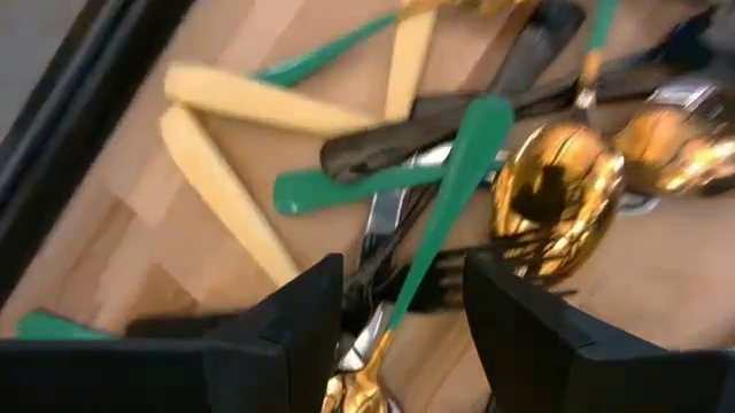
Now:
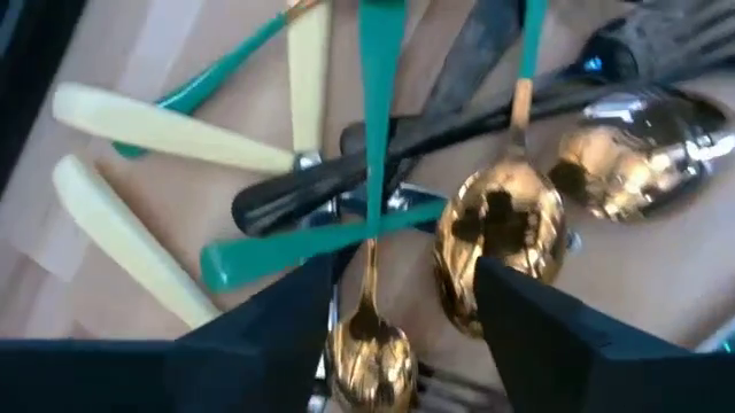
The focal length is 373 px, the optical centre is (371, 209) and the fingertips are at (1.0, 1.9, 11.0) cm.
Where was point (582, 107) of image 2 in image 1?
[653, 92]
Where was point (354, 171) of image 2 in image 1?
[434, 131]
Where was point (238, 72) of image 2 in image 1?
[339, 57]
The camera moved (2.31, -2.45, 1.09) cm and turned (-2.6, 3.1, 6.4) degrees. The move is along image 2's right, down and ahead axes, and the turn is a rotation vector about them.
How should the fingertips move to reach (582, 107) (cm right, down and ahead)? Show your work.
In image 1: (653, 92)
Lens distortion: small
Corrected for the turn = (653, 92) rotated by (2.6, -3.1, -6.4) degrees = (612, 49)
Disparity in y = 49 - 107 = -58 px
Pixels from centre = 49 - 209 = -160 px
Depth = (focal length * move down - pixels from centre * move ahead) / disparity = (373 * (-2.45) - (-160) * 1.09) / (-58) = (-913.85 - (-174.4)) / (-58) = -739.45 / (-58) = 12.7 cm
Right of the camera = (x - centre x) * depth / focal length = (582 - 371) * 12.7 / 373 = 7.2 cm
Down from the camera = (y - centre y) * depth / focal length = (107 - 209) * 12.7 / 373 = -3.5 cm
From the fingertips = (right, down, depth) - fingertips = (7.2, -3.5, 12.7) - (1.0, 1.9, 11.0) = (6.2, -5.4, 1.7) cm
Is that point where the fingertips would close? no
